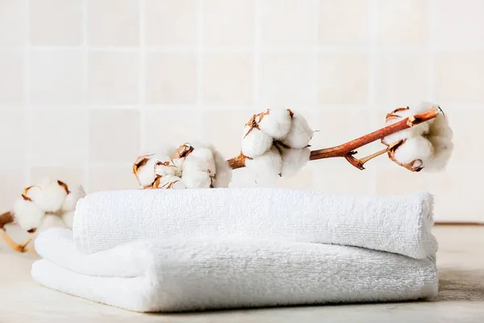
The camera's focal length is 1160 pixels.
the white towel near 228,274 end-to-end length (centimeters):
28.9
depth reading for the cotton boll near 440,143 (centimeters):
96.8
